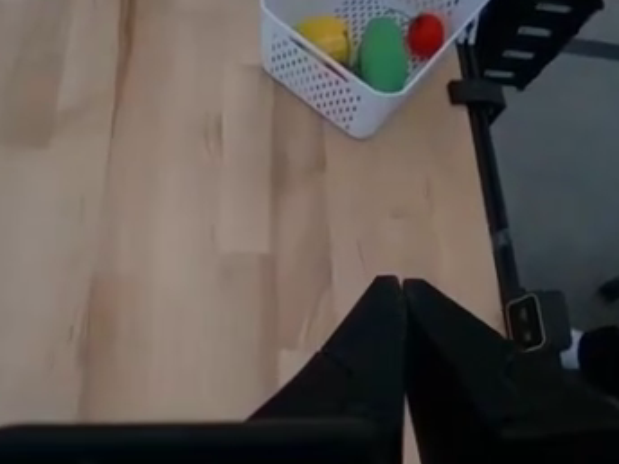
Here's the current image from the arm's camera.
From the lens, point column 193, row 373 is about 44cm away.
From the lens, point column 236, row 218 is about 49cm away.
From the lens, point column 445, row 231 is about 53cm away.
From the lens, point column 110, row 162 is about 49cm away.
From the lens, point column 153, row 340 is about 45cm away.
